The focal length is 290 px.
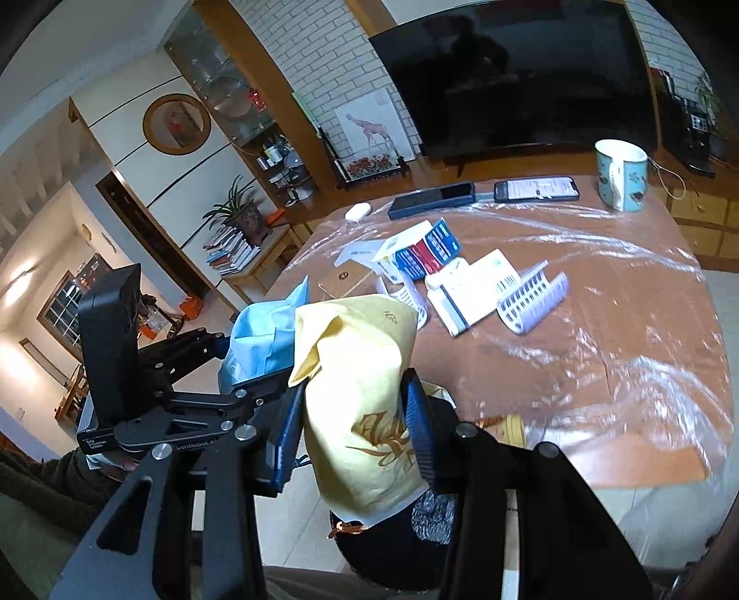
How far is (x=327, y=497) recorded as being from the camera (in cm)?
10.2

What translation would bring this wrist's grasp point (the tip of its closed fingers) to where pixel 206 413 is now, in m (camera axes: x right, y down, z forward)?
(-0.091, 0.025, 0.017)

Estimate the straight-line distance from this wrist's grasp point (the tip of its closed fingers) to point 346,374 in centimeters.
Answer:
3.4

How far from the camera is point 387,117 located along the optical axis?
1.442 meters

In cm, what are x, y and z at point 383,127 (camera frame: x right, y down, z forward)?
(17.3, -113.9, 149.4)

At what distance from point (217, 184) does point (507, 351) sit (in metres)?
2.051

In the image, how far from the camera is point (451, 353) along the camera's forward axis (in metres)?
0.263

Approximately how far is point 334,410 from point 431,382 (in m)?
0.181

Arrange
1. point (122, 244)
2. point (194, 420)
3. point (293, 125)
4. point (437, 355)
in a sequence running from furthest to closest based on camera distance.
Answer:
point (122, 244), point (293, 125), point (437, 355), point (194, 420)

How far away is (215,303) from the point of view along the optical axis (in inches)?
111.83

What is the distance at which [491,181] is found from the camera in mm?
431

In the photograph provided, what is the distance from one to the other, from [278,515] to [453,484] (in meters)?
1.321

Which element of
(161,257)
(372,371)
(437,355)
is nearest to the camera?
(372,371)

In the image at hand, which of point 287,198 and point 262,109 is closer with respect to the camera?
point 262,109

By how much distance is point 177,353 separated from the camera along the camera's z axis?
0.648ft

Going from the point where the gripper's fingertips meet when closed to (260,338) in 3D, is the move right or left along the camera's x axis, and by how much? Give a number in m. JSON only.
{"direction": "left", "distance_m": 0.061}

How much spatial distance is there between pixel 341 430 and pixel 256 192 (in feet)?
7.299

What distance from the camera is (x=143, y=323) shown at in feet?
10.018

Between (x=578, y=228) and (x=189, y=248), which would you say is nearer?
(x=578, y=228)

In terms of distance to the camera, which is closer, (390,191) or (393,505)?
(393,505)

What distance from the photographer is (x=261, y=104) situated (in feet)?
4.741

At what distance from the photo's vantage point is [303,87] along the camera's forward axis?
4.794 feet

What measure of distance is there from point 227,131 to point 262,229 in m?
0.899

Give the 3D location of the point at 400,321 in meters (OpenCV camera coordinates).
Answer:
(0.019, 0.005, 0.122)

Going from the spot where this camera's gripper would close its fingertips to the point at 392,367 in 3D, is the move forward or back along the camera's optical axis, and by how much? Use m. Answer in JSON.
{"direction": "back", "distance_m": 0.026}

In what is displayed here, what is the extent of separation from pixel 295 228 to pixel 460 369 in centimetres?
178.7

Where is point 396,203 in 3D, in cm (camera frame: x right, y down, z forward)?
(7.5, -19.7, 49.3)
